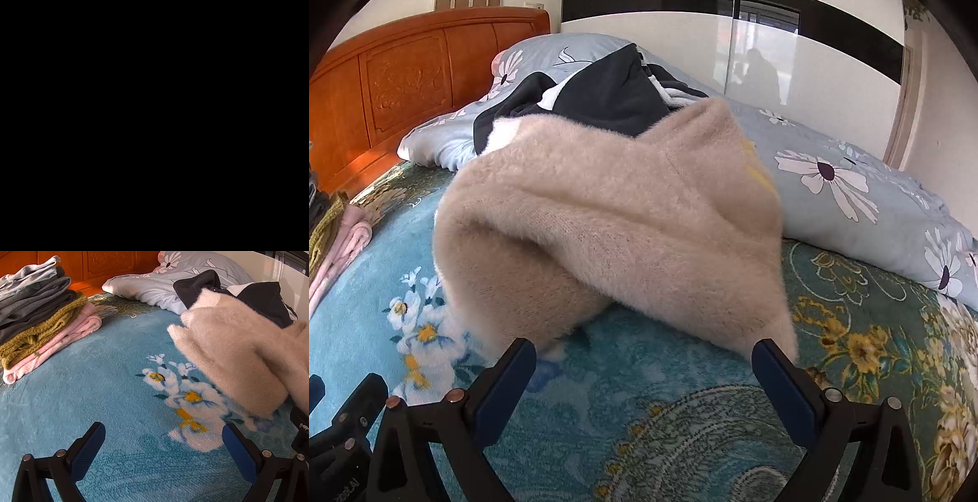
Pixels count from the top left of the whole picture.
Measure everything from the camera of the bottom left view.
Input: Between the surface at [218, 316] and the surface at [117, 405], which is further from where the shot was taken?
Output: the surface at [218, 316]
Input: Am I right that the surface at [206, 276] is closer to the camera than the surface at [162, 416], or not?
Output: no
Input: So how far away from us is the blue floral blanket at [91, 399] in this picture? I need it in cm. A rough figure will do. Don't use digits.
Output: nineteen centimetres
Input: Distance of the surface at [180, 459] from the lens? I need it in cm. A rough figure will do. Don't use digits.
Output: thirteen centimetres
